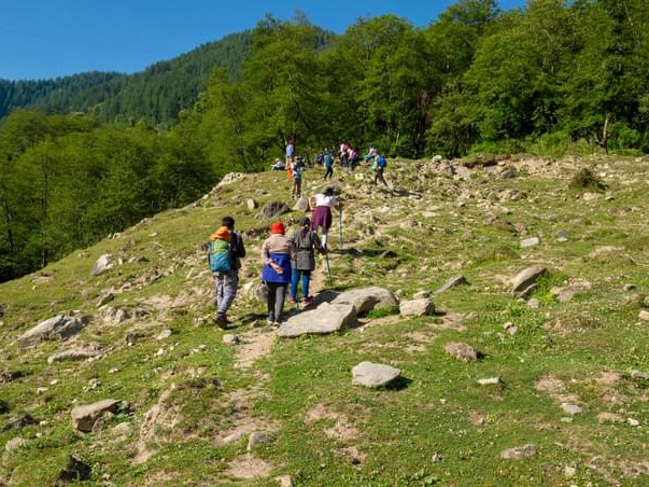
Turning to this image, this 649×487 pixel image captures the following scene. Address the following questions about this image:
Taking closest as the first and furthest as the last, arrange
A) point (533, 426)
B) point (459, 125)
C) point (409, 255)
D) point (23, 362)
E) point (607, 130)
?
point (533, 426), point (23, 362), point (409, 255), point (607, 130), point (459, 125)

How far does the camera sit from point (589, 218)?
2340 cm

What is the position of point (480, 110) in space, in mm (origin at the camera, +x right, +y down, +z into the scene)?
(15560, -13248, 49385)

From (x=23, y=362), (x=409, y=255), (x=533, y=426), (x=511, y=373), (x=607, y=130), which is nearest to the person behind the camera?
(x=533, y=426)

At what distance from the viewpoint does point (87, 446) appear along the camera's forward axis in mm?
7829

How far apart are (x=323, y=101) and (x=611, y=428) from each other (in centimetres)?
4593

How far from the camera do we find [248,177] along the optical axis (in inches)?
1407

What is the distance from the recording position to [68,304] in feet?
65.5

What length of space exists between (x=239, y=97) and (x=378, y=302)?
153 ft

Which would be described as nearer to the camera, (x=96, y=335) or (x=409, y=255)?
(x=96, y=335)

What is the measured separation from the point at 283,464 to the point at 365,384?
2204 millimetres

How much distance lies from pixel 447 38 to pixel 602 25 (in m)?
16.8

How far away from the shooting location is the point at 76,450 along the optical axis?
7.63 m

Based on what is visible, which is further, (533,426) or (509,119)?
(509,119)

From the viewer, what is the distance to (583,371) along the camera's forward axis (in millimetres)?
8376

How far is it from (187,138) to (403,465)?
6849cm

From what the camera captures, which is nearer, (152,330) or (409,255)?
(152,330)

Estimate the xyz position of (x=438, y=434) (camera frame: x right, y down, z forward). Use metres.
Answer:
(1.60, 2.68, 6.96)

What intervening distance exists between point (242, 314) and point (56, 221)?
1787 inches

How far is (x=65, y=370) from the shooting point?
12233mm

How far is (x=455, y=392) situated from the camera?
8.06 meters

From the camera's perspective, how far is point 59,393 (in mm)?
10456

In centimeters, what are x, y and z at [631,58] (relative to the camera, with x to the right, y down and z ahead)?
(2629, -1582, 4241)
